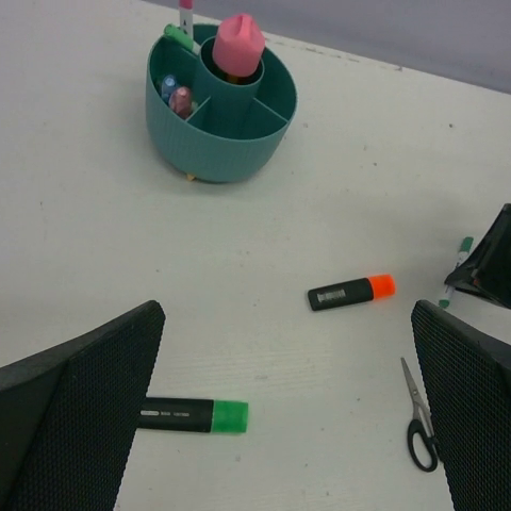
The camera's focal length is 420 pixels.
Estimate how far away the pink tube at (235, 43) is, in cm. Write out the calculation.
Actual size ≈ 4.2 cm
Opposite edges: (215, 38), (262, 51)
Apparent size = √((262 - 215)² + (51 - 38)²) = 49 px
Depth = focal length · actual size / apparent size = 420 · 4.2 / 49 = 36.0 cm
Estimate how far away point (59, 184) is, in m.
0.402
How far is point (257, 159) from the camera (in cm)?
43.2
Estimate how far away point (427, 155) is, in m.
0.620
